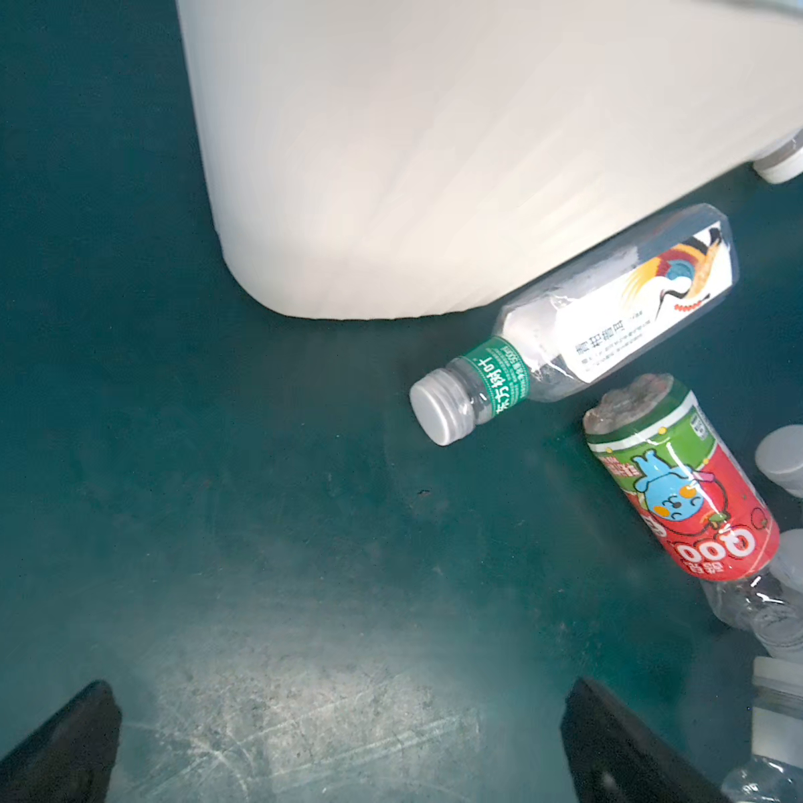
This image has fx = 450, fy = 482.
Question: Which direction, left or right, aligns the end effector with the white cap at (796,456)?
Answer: Right, I think.

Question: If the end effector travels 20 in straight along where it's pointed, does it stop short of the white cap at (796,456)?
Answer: no

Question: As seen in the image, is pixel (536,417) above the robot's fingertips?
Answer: Yes.

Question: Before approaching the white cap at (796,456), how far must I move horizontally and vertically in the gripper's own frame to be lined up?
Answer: Move the gripper 12.5 in to the right and 2.8 in down.

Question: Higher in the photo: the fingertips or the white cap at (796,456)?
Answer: The white cap at (796,456) is higher in the photo.

